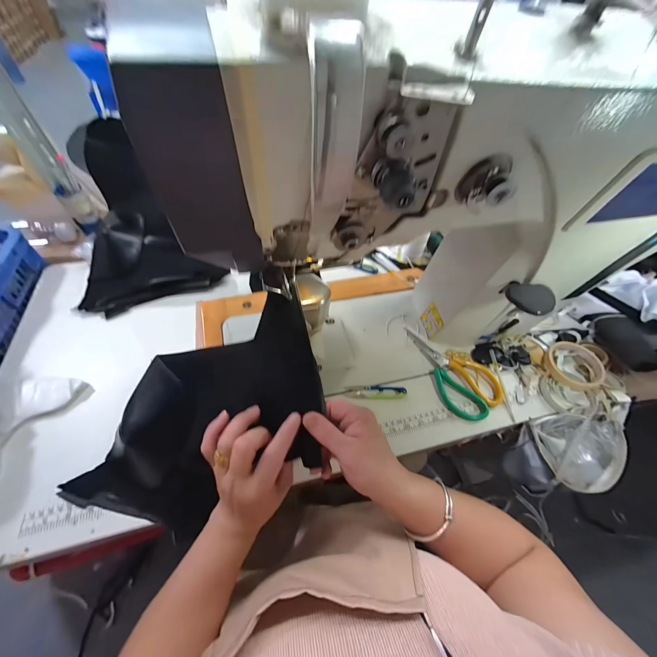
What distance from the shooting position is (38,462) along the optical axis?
1.282 feet

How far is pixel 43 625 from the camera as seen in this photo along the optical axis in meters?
0.75

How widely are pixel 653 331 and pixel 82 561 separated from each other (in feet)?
4.75

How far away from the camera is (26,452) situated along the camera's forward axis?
0.40m

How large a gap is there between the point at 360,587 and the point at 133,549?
1.02 m

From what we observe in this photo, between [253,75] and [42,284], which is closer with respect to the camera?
[253,75]

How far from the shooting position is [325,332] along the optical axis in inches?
20.70

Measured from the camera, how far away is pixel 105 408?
472mm

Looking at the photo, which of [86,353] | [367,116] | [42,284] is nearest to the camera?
[367,116]

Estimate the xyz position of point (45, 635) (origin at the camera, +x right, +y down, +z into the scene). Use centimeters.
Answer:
(-71.8, 77.8, 74.5)

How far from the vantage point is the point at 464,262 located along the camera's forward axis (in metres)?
0.44

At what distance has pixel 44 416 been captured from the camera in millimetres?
431

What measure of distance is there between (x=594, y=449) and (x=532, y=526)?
2.471ft

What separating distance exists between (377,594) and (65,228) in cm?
84.2

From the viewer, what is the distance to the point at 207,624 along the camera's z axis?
27.7 cm

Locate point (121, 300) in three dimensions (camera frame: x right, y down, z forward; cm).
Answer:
(-38.9, -5.2, 55.1)

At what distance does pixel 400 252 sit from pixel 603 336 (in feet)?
1.38

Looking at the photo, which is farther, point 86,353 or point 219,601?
point 86,353

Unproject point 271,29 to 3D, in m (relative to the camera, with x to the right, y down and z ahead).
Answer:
(-0.025, -0.133, 0.131)

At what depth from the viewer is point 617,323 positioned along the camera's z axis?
0.52m

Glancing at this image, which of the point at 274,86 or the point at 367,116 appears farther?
the point at 367,116

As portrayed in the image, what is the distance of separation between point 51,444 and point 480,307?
0.66 m

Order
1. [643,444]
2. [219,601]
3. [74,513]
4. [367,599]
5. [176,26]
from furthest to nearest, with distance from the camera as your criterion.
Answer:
1. [643,444]
2. [74,513]
3. [219,601]
4. [367,599]
5. [176,26]
